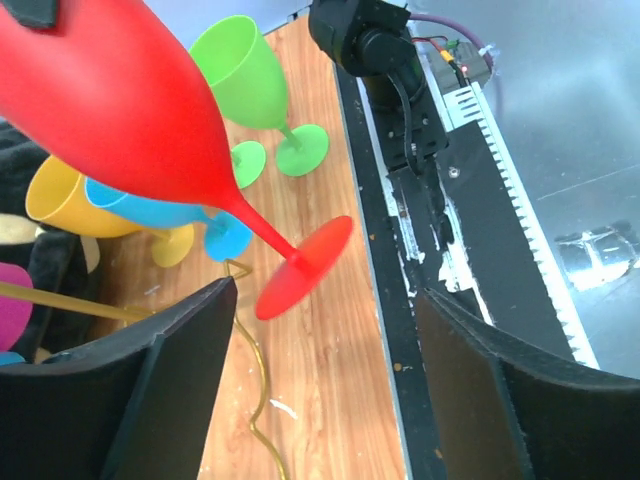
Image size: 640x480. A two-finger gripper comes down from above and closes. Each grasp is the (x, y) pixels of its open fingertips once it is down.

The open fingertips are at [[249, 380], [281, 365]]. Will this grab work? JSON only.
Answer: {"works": true}

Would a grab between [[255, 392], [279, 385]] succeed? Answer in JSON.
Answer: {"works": true}

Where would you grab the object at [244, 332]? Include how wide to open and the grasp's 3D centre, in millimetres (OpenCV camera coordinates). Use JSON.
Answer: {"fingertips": [[254, 374], [276, 366]], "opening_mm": 26, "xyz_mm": [-62, 130, 398]}

